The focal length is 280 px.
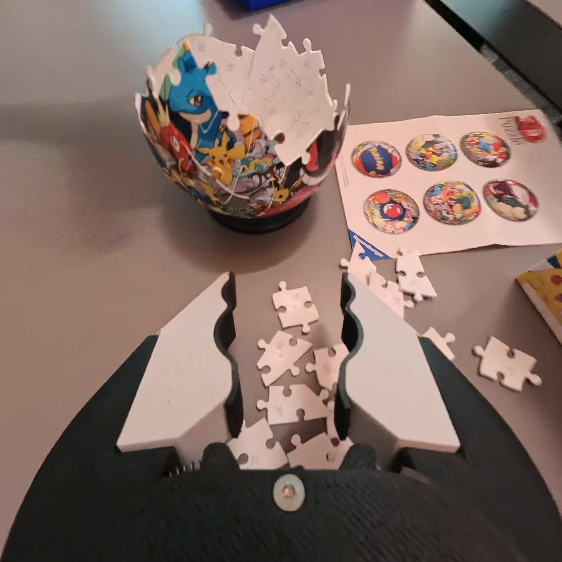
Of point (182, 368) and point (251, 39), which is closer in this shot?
point (182, 368)

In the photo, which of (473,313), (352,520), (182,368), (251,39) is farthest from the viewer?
(251,39)

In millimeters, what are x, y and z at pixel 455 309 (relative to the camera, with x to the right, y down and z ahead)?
(126, 21, 195)

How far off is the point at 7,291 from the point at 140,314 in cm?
10.7

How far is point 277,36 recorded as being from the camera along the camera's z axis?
20.3 centimetres

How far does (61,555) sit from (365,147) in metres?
0.30

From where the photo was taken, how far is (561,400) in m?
0.17

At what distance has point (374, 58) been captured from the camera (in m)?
0.32

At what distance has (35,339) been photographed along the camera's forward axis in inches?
7.87

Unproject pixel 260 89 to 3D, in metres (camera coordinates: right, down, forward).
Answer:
(-0.016, -0.151, 0.233)

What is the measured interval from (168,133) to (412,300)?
0.605 ft

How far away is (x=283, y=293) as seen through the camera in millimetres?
204

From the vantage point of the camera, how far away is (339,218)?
23.4 centimetres

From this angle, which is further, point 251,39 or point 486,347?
point 251,39

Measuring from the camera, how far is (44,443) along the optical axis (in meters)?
0.17

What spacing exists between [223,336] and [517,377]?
0.626 feet

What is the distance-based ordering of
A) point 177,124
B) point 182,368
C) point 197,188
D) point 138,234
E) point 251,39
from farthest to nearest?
point 251,39
point 138,234
point 197,188
point 177,124
point 182,368

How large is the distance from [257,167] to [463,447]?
0.14 metres

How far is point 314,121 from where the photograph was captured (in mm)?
222

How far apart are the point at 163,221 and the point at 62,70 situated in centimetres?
25.1

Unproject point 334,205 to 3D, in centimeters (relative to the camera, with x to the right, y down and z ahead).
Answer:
(4.6, -6.3, 24.0)

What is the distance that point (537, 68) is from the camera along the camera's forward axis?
11.95 inches

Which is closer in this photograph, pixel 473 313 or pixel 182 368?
pixel 182 368
